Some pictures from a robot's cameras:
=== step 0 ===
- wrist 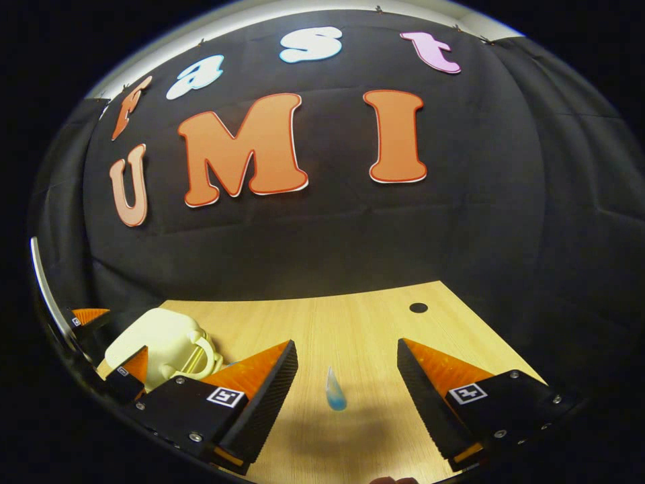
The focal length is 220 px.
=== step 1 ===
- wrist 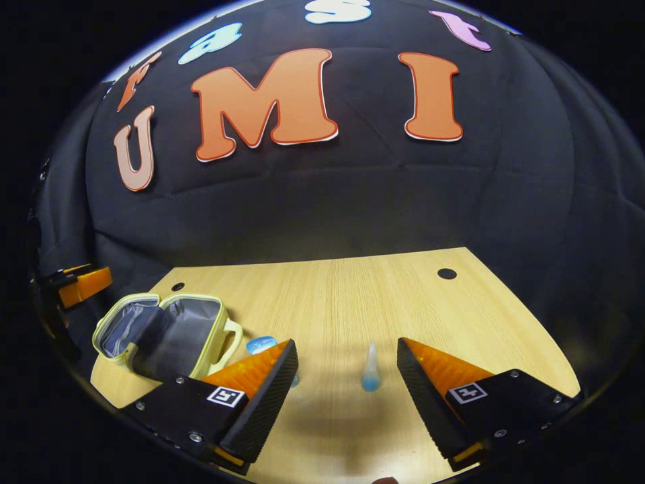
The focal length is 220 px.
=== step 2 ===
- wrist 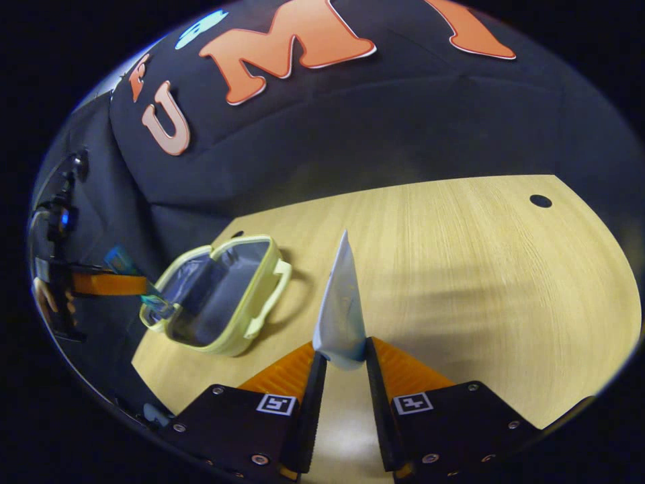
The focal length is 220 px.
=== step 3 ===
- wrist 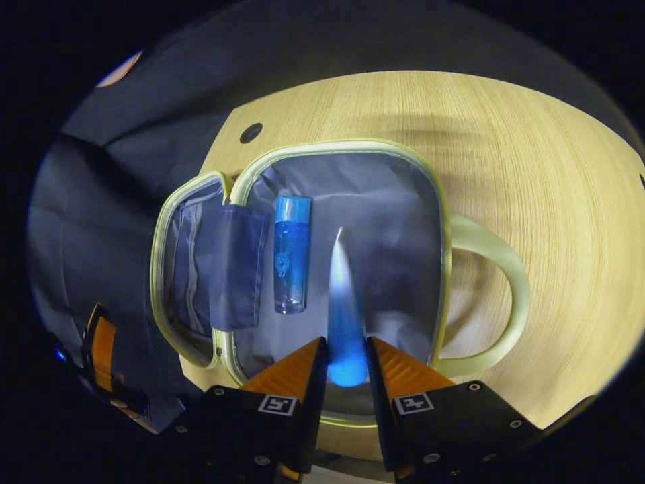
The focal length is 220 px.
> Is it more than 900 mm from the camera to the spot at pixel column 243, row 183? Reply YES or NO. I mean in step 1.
NO
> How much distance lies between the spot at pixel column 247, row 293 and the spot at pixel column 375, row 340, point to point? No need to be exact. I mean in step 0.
449 mm
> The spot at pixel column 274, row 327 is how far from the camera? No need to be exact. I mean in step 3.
239 mm
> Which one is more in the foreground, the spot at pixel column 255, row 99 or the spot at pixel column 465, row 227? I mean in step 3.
the spot at pixel column 465, row 227
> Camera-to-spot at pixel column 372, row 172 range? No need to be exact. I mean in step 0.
512 mm
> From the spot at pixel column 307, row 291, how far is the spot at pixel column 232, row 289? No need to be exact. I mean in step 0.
258 mm
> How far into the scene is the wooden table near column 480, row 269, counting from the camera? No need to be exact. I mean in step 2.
268 mm
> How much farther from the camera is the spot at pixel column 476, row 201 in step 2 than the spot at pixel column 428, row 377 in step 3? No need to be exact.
304 mm
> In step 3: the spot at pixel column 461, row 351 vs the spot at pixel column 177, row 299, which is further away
the spot at pixel column 177, row 299
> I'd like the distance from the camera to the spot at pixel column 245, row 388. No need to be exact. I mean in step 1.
81 mm
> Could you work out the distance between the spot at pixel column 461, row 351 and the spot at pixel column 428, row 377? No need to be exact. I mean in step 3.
148 mm
